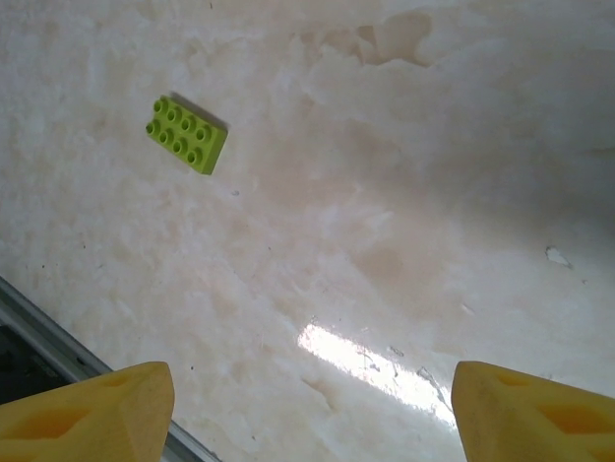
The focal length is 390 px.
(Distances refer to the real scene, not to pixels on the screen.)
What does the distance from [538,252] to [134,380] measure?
0.526ft

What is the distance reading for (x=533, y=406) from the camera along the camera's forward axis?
6.8 cm

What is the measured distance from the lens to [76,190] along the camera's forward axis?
1.139 ft

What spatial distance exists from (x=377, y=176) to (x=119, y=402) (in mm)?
160

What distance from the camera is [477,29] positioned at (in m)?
0.17

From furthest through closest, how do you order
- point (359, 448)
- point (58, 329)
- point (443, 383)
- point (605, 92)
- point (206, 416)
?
1. point (58, 329)
2. point (206, 416)
3. point (359, 448)
4. point (443, 383)
5. point (605, 92)

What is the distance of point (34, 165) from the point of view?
0.39 metres

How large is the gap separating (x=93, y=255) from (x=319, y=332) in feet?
0.74

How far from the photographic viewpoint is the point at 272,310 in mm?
236

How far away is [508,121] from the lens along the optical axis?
169 mm

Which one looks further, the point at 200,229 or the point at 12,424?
the point at 200,229

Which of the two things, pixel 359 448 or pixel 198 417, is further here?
pixel 198 417

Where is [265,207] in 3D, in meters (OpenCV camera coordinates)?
(-0.026, -0.014, 0.238)

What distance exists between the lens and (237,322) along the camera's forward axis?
9.85 inches

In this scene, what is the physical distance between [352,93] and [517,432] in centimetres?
17.9

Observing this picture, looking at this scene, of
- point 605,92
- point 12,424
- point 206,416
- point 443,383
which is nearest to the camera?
point 12,424

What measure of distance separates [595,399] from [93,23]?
41.1 cm

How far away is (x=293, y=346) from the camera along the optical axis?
0.23 meters

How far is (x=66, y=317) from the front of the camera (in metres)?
0.36

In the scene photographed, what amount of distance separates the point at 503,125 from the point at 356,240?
0.09 m

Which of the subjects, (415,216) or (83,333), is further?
(83,333)

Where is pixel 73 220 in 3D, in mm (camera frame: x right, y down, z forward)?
(-213, -10, 351)

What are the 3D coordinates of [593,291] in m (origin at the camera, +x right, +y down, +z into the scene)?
(0.115, 0.024, 0.153)
